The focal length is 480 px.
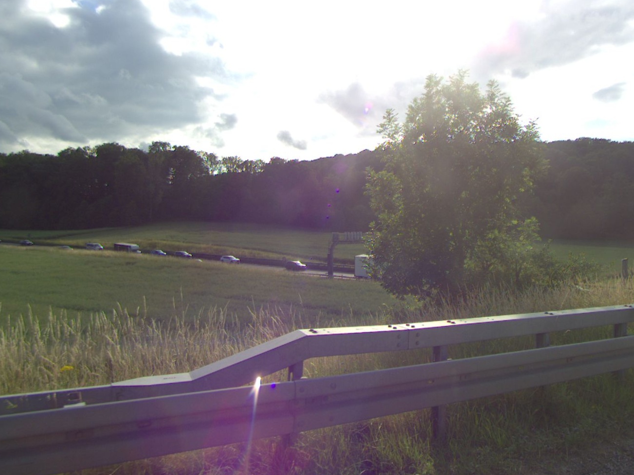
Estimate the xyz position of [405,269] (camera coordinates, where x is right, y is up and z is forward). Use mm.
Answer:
(2469, -863, 13389)

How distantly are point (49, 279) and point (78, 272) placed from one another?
26.3 feet

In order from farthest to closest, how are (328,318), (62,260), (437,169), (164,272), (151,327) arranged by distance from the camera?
1. (62,260)
2. (164,272)
3. (328,318)
4. (151,327)
5. (437,169)

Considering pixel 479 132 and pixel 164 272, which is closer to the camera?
pixel 479 132

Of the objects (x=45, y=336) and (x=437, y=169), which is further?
(x=45, y=336)

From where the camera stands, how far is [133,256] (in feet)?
257

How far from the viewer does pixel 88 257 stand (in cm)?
7823

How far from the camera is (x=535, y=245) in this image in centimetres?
1357

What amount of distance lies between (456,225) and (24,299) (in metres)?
33.1

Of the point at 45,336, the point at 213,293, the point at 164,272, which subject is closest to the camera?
the point at 45,336

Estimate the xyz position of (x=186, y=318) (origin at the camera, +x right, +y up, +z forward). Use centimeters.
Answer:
(-787, -470, 2889)

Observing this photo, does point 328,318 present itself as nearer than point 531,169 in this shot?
No

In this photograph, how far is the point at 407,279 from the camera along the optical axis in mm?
14640

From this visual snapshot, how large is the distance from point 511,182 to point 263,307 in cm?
2584

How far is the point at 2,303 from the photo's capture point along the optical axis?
31.0 m

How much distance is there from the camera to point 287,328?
93.1 ft

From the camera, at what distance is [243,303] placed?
36507 millimetres

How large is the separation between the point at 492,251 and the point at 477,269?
67cm

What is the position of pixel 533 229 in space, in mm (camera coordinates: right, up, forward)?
(6257, 212, 13884)

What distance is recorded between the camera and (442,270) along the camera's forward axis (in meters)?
13.5

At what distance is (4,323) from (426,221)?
2282cm

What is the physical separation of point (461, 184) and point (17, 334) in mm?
20339

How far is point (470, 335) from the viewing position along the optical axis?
3.91 metres
